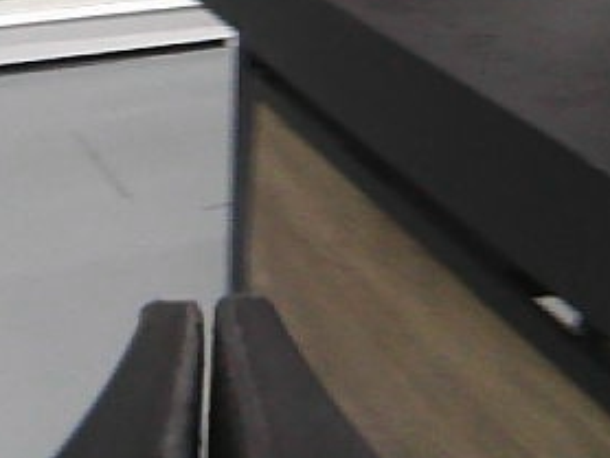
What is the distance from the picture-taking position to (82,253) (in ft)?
6.69

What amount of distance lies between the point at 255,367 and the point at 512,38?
104.6 centimetres

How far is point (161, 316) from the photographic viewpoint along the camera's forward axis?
0.373 ft

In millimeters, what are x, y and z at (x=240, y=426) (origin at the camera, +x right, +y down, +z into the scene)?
(-6, 16, 93)

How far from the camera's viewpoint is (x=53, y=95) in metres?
2.75

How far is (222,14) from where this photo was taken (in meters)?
1.20

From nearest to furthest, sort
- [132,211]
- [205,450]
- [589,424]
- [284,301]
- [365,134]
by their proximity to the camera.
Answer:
[205,450] < [589,424] < [365,134] < [284,301] < [132,211]

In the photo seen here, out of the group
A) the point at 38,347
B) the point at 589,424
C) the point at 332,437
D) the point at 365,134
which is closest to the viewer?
the point at 332,437

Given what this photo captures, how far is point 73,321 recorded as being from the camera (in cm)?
183.9

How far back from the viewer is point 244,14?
1153 millimetres

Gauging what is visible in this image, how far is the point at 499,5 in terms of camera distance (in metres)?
1.20

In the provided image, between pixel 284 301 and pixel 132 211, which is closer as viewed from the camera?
pixel 284 301

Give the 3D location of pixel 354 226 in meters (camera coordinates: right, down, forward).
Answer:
(0.050, -0.003, 1.150)

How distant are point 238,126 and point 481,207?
2.031 feet

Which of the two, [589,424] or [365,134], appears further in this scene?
[365,134]

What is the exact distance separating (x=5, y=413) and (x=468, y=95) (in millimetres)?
1070

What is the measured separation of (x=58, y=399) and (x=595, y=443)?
1.00 m

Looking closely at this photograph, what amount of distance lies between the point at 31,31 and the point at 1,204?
0.83 metres

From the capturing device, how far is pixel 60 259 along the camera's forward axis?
2.01 m

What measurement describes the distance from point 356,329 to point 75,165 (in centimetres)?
134.1

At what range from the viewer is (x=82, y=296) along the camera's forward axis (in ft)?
6.24

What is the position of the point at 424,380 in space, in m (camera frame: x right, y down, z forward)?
(0.110, 0.141, 1.062)

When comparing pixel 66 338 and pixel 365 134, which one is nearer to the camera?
pixel 365 134
